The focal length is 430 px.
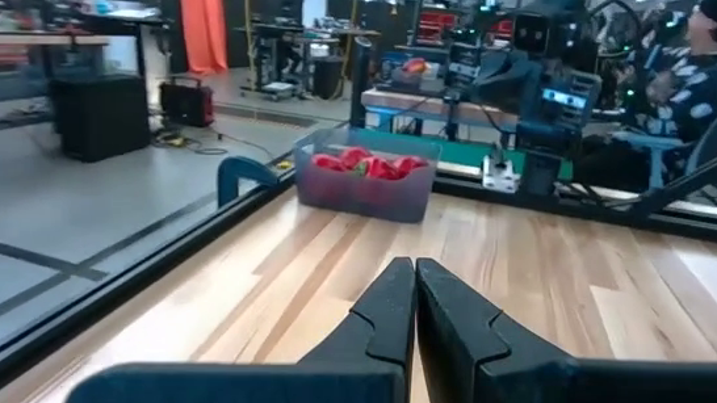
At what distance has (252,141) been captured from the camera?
418.9cm

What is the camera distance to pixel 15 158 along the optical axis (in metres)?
3.23

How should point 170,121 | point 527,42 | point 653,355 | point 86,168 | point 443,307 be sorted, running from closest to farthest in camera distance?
1. point 443,307
2. point 653,355
3. point 527,42
4. point 86,168
5. point 170,121

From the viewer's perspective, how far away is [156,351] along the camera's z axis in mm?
317

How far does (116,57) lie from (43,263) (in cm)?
239.5

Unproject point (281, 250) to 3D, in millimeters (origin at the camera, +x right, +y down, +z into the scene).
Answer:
(-83, 53, 470)

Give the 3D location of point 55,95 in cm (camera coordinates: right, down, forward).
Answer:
(-222.9, -78.4, 322.3)

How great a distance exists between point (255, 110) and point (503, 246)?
507.2 centimetres

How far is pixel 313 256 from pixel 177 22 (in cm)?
483.0

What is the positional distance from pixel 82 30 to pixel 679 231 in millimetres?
3916

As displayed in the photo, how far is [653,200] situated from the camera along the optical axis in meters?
0.59

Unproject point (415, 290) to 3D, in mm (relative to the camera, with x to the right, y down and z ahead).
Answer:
(11, 18, 84)

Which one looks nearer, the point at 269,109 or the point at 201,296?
the point at 201,296

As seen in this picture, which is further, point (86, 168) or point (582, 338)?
point (86, 168)

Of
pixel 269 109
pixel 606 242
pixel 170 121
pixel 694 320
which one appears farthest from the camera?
pixel 269 109

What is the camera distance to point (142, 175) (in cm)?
316.9

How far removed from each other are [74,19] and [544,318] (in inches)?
160.58

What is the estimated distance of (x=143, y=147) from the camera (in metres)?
3.74

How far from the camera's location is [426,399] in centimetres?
29.1

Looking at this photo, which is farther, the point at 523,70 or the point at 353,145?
the point at 353,145

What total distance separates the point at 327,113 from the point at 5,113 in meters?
3.07

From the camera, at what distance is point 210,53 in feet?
16.40

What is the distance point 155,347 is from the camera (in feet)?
1.05
